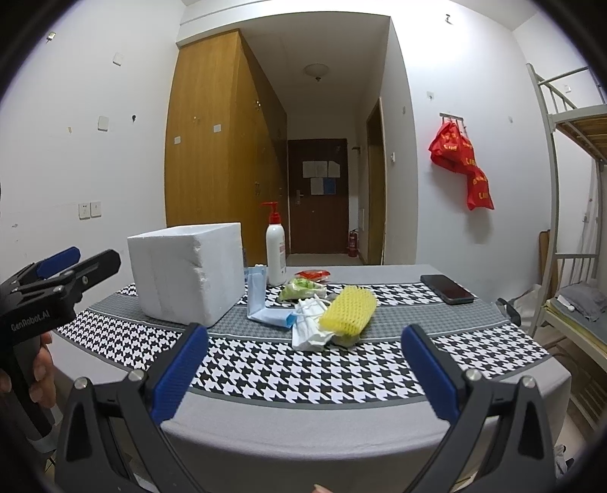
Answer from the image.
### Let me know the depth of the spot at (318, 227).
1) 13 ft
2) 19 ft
1) 13 ft

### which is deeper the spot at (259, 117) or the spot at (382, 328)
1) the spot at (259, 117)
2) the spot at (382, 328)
1) the spot at (259, 117)

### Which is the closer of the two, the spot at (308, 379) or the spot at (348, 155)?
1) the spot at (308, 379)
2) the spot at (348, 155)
1) the spot at (308, 379)

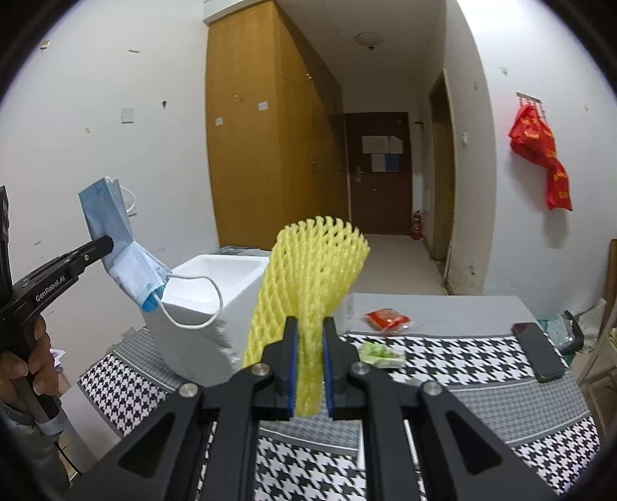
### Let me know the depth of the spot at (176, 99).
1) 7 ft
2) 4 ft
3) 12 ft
2) 4 ft

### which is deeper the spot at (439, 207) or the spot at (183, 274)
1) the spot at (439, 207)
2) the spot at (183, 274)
1) the spot at (439, 207)

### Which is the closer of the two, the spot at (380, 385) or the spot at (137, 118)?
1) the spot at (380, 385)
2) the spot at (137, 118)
1) the spot at (380, 385)

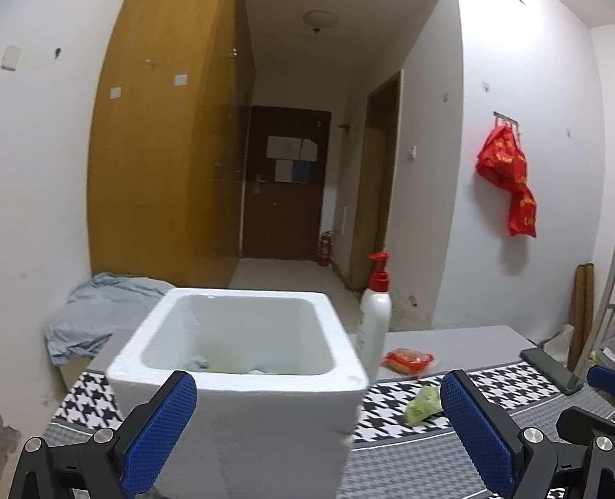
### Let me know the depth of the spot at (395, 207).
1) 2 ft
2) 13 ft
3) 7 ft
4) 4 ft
3) 7 ft

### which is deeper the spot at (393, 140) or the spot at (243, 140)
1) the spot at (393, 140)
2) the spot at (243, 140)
2) the spot at (243, 140)

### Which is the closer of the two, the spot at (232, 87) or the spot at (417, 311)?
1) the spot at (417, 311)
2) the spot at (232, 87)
1) the spot at (417, 311)

